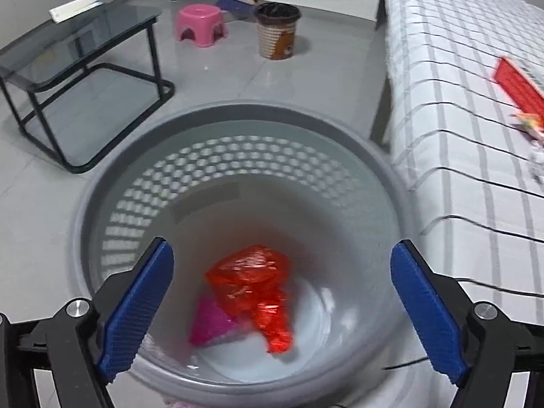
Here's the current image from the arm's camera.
[request] Moving the pink plastic stool at (201, 22) so it sits at the crumpled red plastic wrapper at (256, 288): farther from the camera, or closer to the camera?
[reply] closer
[request] Express, in the camera's frame, the shift needed to bring the brown-lined woven bin at (277, 29) to the location of the crumpled red plastic wrapper at (256, 288): left/right, up/down, forward/back. [millimetres] Use signs: + is right and down and forward.
[reply] (-1, 831, -1307)
[request] Is the brown-lined woven bin at (277, 29) too wide to go between the gripper's fingers at their full opening of 300 millimetres? Write 1 for yes and 0 for no.
[reply] 0
